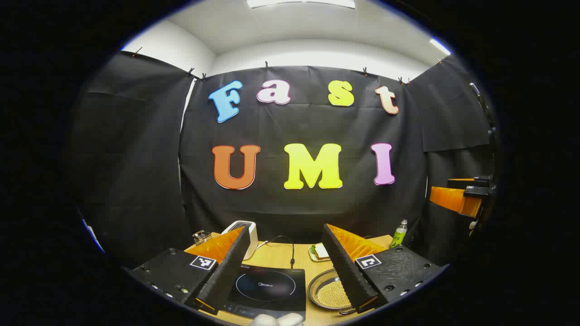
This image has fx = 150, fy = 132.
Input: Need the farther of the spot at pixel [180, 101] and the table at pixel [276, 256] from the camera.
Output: The spot at pixel [180, 101].
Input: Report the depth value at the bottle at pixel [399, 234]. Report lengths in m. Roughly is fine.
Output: 0.44 metres.
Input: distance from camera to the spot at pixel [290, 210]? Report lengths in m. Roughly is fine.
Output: 0.78 metres.
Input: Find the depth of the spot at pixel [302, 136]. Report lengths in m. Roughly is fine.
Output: 0.81 metres.
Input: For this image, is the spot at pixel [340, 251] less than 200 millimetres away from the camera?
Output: Yes.
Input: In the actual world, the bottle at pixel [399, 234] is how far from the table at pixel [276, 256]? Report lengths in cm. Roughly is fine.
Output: 59 centimetres.
